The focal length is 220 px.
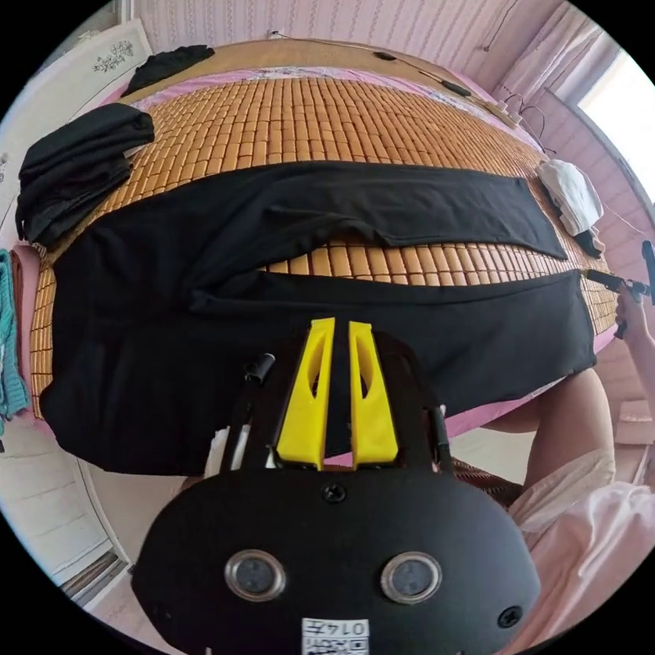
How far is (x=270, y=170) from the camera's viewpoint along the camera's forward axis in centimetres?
28.9

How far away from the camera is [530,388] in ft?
0.81

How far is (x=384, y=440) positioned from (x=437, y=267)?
29.3 centimetres

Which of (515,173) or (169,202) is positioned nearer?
(169,202)

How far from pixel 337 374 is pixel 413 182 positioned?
0.35 metres

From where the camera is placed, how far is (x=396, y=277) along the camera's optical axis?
0.903 feet

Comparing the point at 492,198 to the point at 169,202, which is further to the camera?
the point at 492,198

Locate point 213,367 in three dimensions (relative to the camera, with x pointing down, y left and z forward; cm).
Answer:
(4.4, 12.3, 21.9)

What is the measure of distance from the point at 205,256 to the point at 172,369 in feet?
0.45

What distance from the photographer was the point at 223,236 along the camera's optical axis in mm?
250

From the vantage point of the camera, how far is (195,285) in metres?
0.23

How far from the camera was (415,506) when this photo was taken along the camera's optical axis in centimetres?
4.2

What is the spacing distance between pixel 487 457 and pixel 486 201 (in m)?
1.08

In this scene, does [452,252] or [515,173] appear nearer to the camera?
[452,252]

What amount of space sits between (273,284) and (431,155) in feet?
1.49

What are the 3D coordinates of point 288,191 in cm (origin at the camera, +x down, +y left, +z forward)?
(-19.5, 5.9, 27.9)

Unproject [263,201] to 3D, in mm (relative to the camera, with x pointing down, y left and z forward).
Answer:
(-175, 93, 270)

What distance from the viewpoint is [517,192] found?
38.1cm

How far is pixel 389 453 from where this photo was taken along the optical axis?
0.198 feet

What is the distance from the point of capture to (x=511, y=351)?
0.25 meters

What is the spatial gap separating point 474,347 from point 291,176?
36.3 centimetres
